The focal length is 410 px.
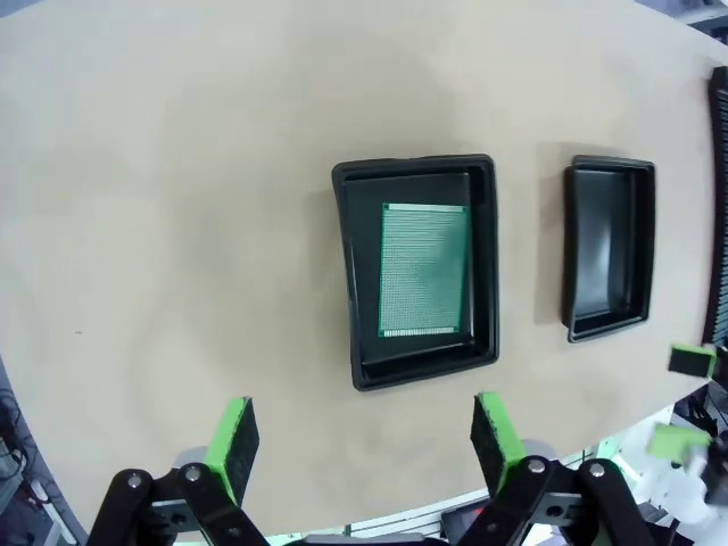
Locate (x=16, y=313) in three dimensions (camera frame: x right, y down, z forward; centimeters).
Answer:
(-33.2, 3.4, 28.6)

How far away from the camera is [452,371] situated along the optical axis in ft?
1.177

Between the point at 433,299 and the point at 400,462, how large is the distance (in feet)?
0.603

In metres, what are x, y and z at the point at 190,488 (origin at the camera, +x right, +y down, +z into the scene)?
(-0.046, 0.055, 0.090)

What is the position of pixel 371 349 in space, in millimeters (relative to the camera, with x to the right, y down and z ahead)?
(6, 65, 369)

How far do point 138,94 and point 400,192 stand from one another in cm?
24.0

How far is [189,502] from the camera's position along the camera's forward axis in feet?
0.285

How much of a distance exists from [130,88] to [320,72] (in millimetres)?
161

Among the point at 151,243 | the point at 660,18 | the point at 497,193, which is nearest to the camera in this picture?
the point at 151,243

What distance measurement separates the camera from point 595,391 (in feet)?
1.493

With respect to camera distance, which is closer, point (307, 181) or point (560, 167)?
point (307, 181)

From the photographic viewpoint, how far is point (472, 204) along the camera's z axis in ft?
1.172

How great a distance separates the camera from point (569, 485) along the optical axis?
89 millimetres

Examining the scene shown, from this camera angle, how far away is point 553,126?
0.363 metres

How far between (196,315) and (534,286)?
325 mm

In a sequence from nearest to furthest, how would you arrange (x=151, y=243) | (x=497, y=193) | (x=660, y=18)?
1. (x=151, y=243)
2. (x=497, y=193)
3. (x=660, y=18)

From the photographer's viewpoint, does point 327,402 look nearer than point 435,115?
No

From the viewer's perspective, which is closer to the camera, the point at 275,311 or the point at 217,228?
the point at 217,228

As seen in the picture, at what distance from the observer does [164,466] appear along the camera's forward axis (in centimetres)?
35.3

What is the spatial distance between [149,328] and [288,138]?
7.91 inches

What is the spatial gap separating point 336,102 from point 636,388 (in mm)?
534

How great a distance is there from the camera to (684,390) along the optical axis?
0.518 meters

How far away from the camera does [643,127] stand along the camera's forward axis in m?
0.389
